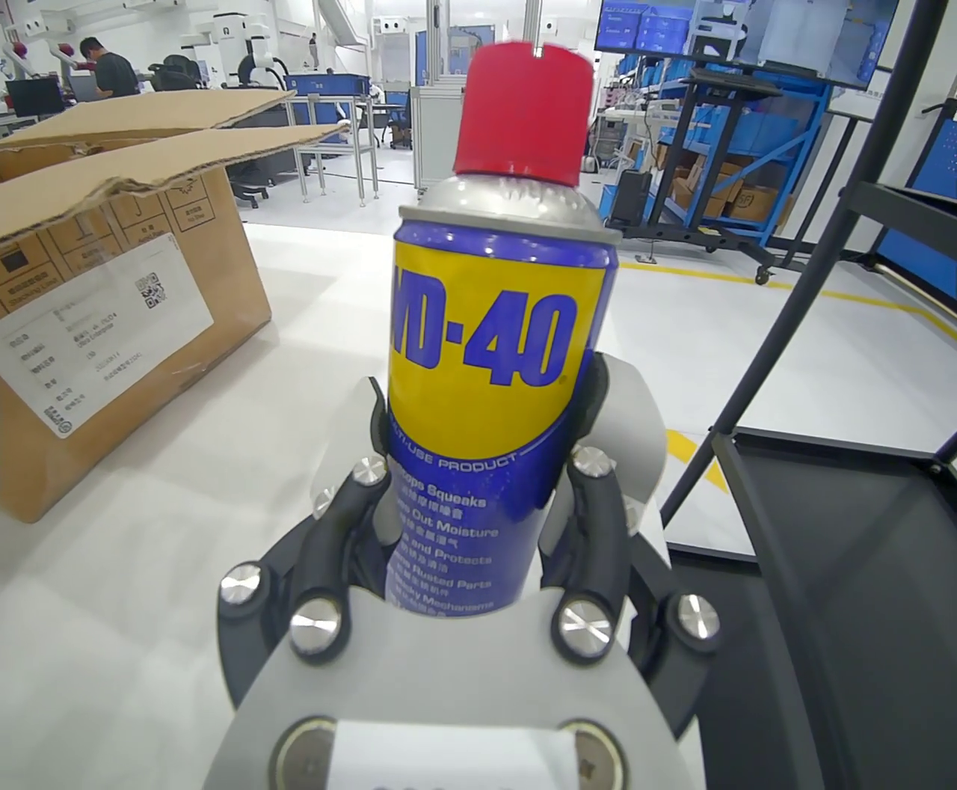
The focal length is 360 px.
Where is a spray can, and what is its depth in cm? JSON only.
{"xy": [506, 264], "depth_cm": 7.6}
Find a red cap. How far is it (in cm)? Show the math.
Position in the image: (526, 105)
Edge pixels: (517, 175), (533, 49)
Apparent size = √((533 − 517)² + (175 − 49)²) = 127 px
Real size ≈ 2.6 cm
Distance from the camera = focal length × real size ÷ apparent size = 360 × 2.6 ÷ 127 = 7.4 cm
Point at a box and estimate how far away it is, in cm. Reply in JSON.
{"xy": [131, 283], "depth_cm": 21.8}
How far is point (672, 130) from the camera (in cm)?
228.6
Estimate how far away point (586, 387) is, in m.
0.102
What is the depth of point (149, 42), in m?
3.626
